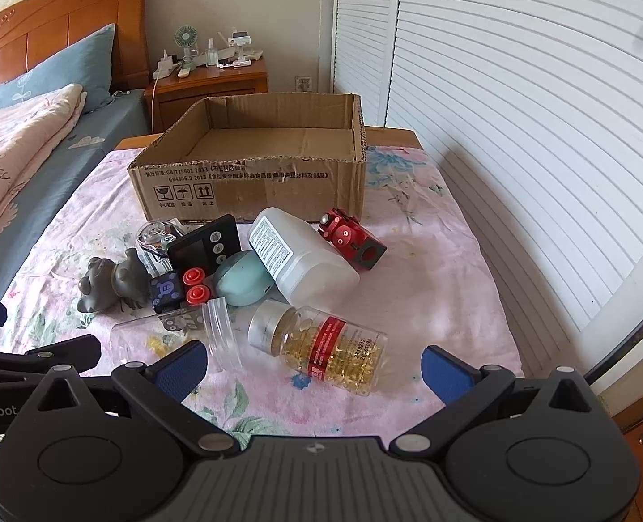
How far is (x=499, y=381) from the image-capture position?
3.02 inches

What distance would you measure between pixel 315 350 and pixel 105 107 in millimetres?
1278

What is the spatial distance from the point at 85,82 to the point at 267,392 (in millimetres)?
1319

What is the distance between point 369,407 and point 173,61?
151.7cm

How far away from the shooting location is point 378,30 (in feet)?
2.68

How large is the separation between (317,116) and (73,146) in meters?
0.79

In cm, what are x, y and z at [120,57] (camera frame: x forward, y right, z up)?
(100.8, -83.0, 85.6)

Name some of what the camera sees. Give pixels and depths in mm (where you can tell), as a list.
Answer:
- capsule bottle (326, 342): 208 mm
- clear jar (179, 333)

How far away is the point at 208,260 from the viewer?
29.5cm

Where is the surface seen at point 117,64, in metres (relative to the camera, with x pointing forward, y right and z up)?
(1.023, -0.847, 0.831)

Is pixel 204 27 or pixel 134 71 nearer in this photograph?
pixel 134 71

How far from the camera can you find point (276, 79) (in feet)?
4.78

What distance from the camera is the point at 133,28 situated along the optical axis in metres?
0.95

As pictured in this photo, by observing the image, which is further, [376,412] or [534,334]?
[534,334]

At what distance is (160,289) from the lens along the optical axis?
0.842 feet

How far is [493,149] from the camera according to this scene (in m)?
0.46

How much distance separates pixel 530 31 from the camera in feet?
1.00

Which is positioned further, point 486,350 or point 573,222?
point 573,222
